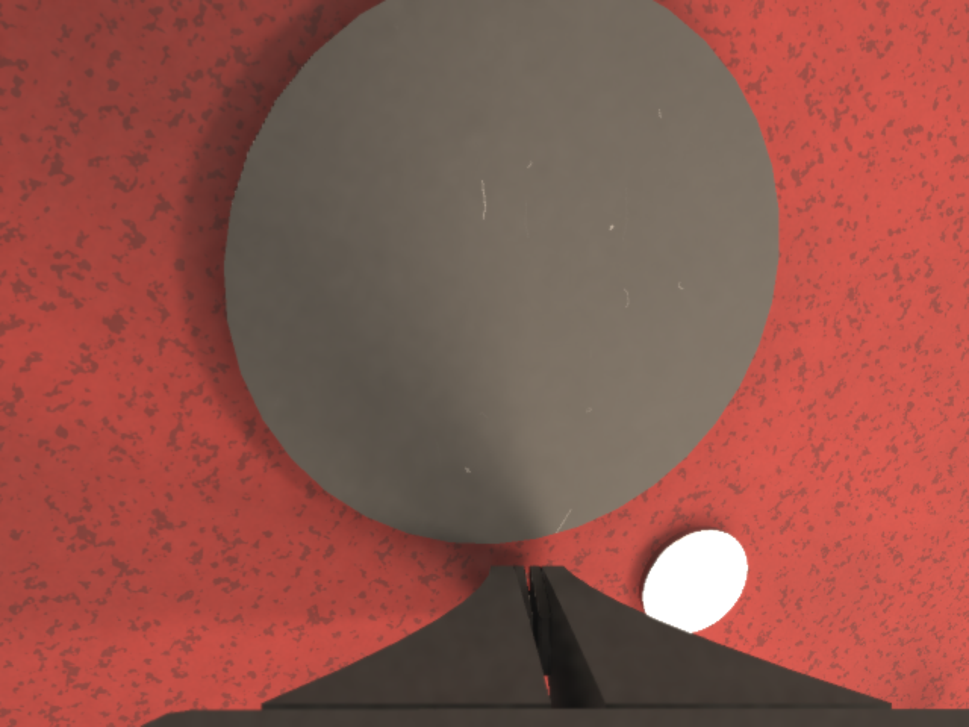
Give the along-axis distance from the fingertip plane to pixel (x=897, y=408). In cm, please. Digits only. 1.8
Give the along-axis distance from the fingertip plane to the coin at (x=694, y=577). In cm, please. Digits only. 1.0
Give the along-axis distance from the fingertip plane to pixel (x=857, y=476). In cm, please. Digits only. 1.9
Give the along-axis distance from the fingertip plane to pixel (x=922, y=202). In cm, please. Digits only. 0.9
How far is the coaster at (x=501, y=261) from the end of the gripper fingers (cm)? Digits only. 6.1
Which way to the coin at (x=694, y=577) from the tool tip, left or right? right
